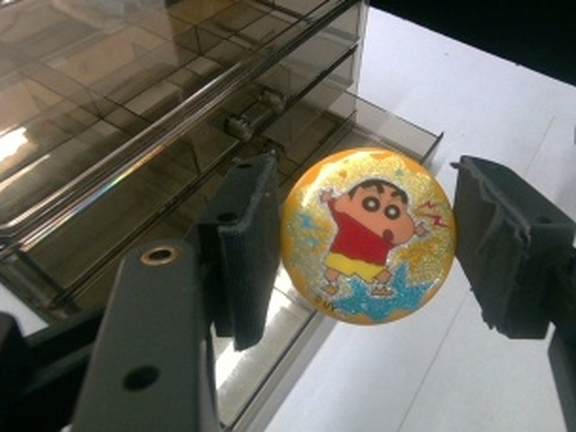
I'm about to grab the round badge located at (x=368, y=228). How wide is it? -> 4.0 cm
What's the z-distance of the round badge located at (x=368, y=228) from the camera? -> 9.4 cm
